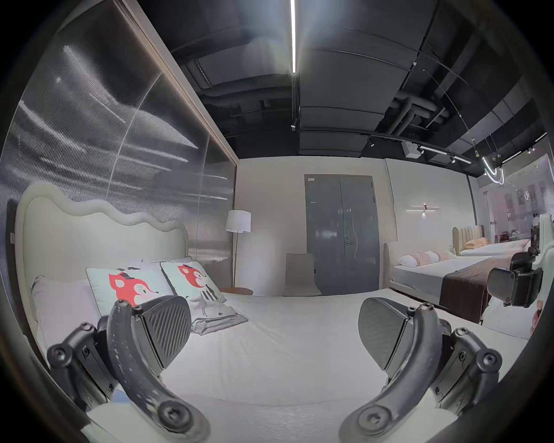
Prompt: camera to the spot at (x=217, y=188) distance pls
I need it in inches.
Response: About 95.3 in

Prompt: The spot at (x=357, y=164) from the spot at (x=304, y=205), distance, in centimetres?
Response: About 145.5 cm

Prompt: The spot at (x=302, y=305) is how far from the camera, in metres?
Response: About 1.091 m

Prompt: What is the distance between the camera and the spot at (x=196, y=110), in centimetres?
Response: About 159.7 cm

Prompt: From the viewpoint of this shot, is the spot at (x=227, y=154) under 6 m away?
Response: Yes

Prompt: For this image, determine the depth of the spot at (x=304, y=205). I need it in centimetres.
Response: About 300.6 cm

